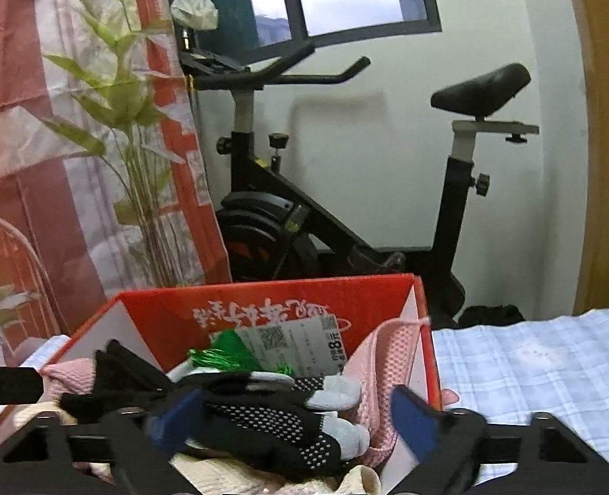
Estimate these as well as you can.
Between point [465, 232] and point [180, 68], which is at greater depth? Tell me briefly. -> That would be point [465, 232].
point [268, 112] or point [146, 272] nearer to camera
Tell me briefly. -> Should be point [146, 272].
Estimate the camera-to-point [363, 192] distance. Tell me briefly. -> I'd estimate 48.6 in.
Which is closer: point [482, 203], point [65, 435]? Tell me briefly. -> Looks like point [65, 435].
